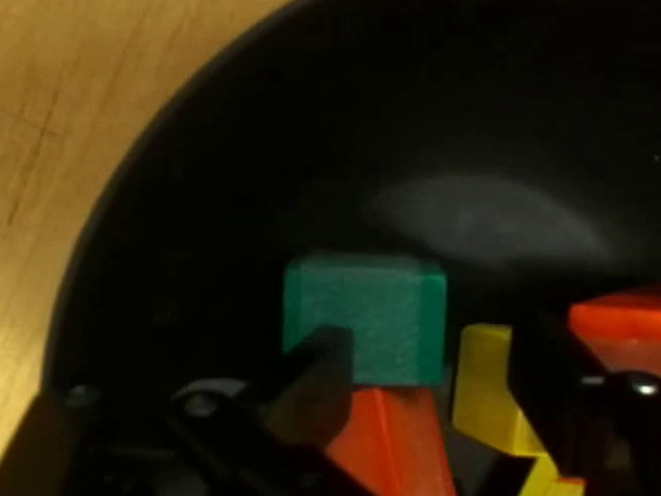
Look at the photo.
**Question:** Say which is nearer to the lens: the spot at pixel <287, 176> or the spot at pixel <581, 7>.
**Answer:** Between the spot at pixel <287, 176> and the spot at pixel <581, 7>, the lens is nearest to the spot at pixel <581, 7>.

**Question:** Please identify which of the spot at pixel <106, 345> and the teal-green box-shaped block at <374, 316> is nearest the camera.
**Answer:** Comparing the spot at pixel <106, 345> and the teal-green box-shaped block at <374, 316>, the smaller distance from the camera belongs to the spot at pixel <106, 345>.

**Question:** Which sits further from the lens, the spot at pixel <317, 351> or the spot at pixel <485, 131>?
**Answer:** Of the spot at pixel <485, 131> and the spot at pixel <317, 351>, the one farther from the camera is the spot at pixel <485, 131>.

**Question:** I want the depth gap: how far behind the spot at pixel <534, 2> is the spot at pixel <397, 221>?
**Answer:** The distance from the camera to the spot at pixel <397, 221> minus the distance to the spot at pixel <534, 2> comes out to 46 mm.

**Question:** Looking at this photo, what's the depth of the yellow block at <486, 390>?
**Answer:** The yellow block at <486, 390> sits 181 mm from the camera.

**Question:** Tell me the distance between the teal-green box-shaped block at <374, 316> and the yellow block at <486, 390>.
**Answer:** Going straight from the teal-green box-shaped block at <374, 316> to the yellow block at <486, 390> covers 38 mm.

**Question:** Taking depth into account, what's the distance between the spot at pixel <581, 7> and the spot at pixel <534, 2>?
**Answer:** As the crow flies, the spot at pixel <581, 7> to the spot at pixel <534, 2> is 9 mm.

